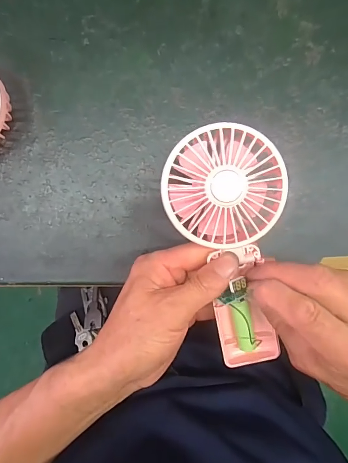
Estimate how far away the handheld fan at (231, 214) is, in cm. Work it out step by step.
Edges: (232, 122), (232, 368)
Physical span ≈ 18.7 cm
Span in pixels = 368 − 122 = 246 px
Focal length ≈ 350 px
Distance = focal length × physical span / span in pixels = 350 × 18.7 / 246 = 26.6 cm
